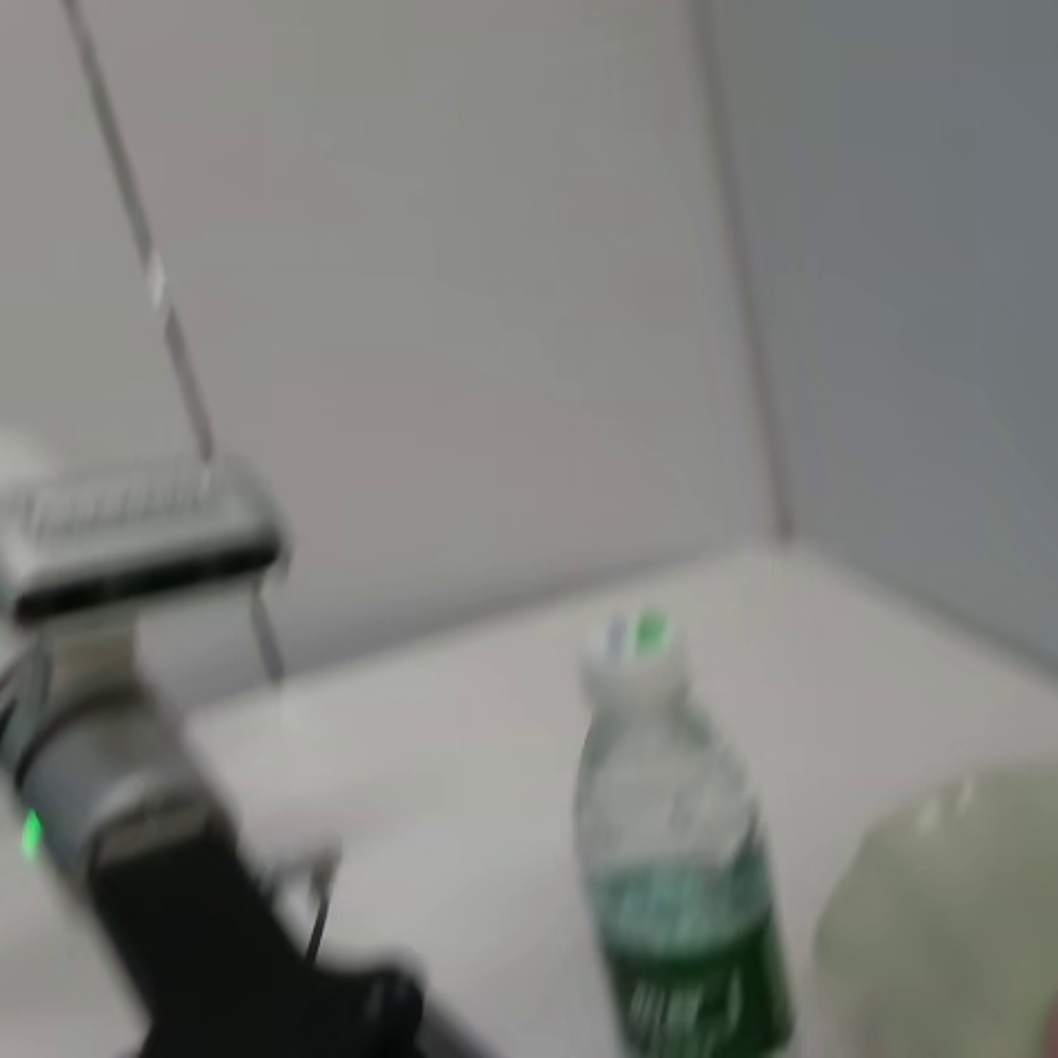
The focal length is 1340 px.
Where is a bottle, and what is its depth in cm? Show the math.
Location: (672, 856)
Opposite edges: (582, 860), (758, 823)
Size in pixels = sqrt((758 - 582)^2 + (860 - 823)^2) = 180 px
Actual size ≈ 5.5 cm
Depth = focal length * actual size / size in pixels = 1340 * 5.5 / 180 = 40.9 cm
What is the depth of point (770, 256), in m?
0.809
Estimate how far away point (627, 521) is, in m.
0.898
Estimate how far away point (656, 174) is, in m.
0.823
